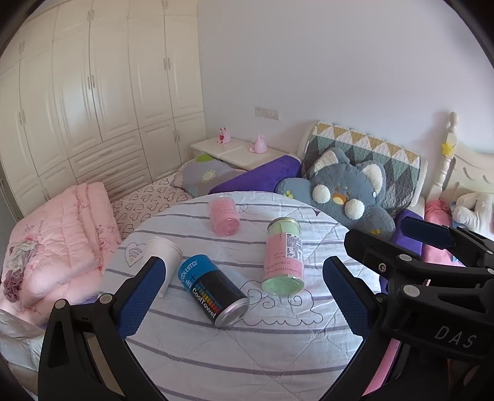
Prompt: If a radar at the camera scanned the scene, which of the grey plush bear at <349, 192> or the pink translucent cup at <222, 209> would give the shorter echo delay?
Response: the pink translucent cup

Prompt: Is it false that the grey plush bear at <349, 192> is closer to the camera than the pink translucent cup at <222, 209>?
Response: yes

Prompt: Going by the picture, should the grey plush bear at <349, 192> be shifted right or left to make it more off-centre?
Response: right

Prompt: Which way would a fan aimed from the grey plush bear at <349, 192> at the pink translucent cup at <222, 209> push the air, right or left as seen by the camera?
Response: left

